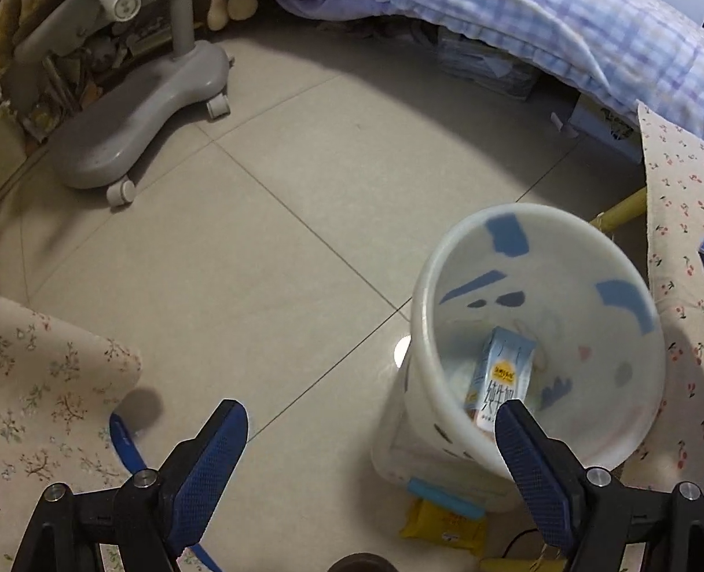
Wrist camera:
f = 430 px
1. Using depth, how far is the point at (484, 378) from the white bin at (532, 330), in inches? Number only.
3
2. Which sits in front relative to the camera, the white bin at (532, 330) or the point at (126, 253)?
white bin at (532, 330)
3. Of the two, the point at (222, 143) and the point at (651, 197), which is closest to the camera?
point at (651, 197)
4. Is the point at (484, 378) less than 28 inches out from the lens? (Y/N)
Y
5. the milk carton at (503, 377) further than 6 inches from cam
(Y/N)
Y
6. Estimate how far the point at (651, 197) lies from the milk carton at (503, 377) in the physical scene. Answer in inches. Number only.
9
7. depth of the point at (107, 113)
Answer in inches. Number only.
27
